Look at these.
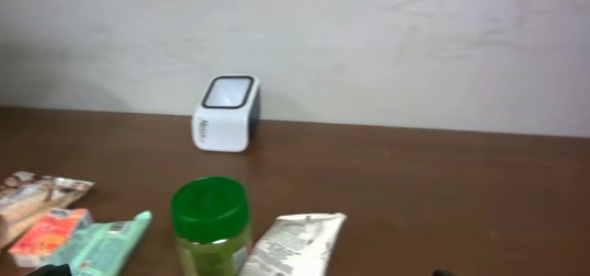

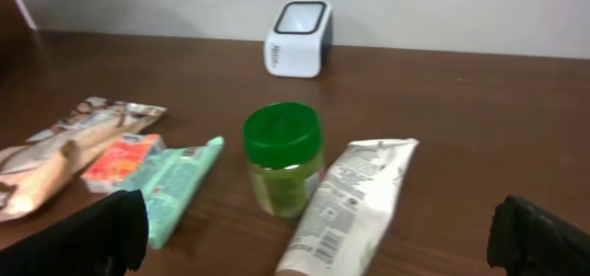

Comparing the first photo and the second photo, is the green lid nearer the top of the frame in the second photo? yes
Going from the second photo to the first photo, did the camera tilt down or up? up
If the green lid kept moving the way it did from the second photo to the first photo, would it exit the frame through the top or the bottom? the bottom
